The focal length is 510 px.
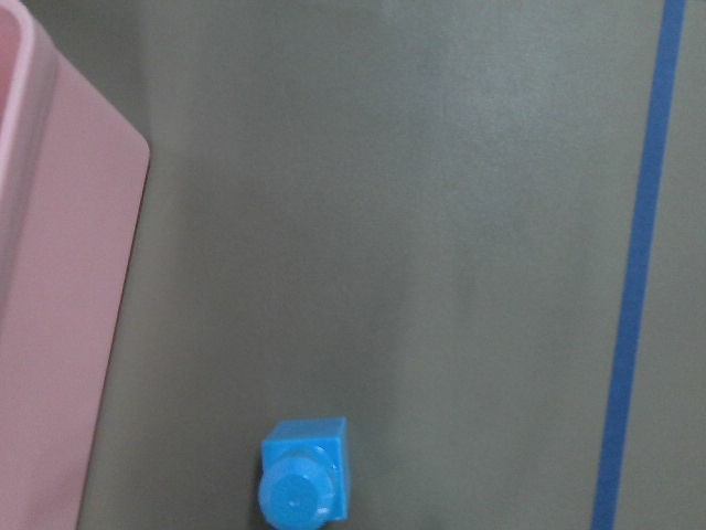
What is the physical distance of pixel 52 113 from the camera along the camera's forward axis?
0.543 ft

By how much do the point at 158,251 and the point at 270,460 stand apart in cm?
11.6

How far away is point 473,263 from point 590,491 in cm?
11.5

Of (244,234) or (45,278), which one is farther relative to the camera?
(244,234)

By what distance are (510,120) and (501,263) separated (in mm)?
69

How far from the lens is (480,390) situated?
236 millimetres

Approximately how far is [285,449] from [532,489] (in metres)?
0.116

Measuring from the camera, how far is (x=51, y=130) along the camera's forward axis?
0.546 ft

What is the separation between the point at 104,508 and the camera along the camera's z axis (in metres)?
0.239

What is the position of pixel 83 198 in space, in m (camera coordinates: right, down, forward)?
(-0.103, -0.025, 0.194)

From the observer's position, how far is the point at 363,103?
0.824 ft

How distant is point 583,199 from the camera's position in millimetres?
242

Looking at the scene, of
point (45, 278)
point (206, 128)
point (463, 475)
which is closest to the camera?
point (45, 278)

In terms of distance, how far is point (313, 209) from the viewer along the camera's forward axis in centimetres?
24.7

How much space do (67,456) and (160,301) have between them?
0.076 m

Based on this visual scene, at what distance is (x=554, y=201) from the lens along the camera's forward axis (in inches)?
9.54

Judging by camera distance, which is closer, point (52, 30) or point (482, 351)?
point (482, 351)

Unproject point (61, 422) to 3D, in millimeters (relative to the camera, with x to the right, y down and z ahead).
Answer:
(-118, 64, 205)

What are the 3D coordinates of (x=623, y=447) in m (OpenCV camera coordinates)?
(0.122, 0.083, 0.230)

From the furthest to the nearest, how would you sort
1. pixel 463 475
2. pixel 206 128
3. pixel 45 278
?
pixel 206 128
pixel 463 475
pixel 45 278

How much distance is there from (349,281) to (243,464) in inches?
3.88

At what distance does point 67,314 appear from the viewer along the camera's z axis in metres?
0.196

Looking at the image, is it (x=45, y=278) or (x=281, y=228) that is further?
(x=281, y=228)
